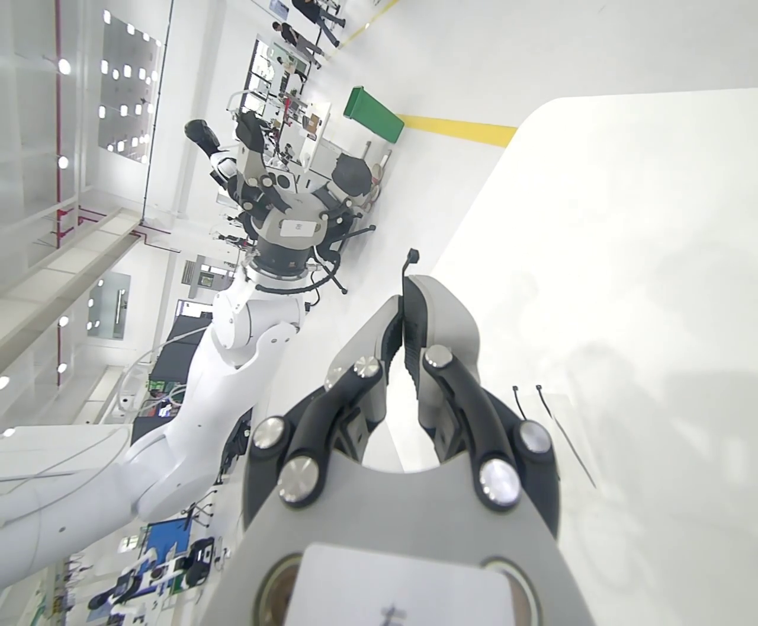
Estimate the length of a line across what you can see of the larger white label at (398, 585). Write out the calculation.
Actual span ≈ 3.6 cm
Edge pixels: (295, 585), (510, 585)
Apparent span = 510 − 295 = 215 px
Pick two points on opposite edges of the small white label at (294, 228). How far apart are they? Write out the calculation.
Actual span ≈ 3.6 cm
Edge pixels: (280, 227), (315, 230)
Apparent span = √((315 − 280)² + (230 − 227)²) = 35 px
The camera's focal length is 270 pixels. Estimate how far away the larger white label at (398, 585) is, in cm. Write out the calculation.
Distance from the camera = focal length × actual span ÷ apparent span = 270 × 3.6 ÷ 215 = 4.5 cm
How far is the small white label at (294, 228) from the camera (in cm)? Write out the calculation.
Distance from the camera = focal length × actual span ÷ apparent span = 270 × 3.6 ÷ 35 = 27.8 cm
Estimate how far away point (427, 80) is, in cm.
221.5
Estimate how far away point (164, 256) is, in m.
6.236
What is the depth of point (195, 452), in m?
0.378
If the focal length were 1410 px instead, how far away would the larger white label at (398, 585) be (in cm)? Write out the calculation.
Distance from the camera = focal length × actual span ÷ apparent span = 1410 × 3.6 ÷ 215 = 23.6 cm
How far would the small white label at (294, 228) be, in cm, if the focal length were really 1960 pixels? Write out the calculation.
Distance from the camera = focal length × actual span ÷ apparent span = 1960 × 3.6 ÷ 35 = 201.6 cm
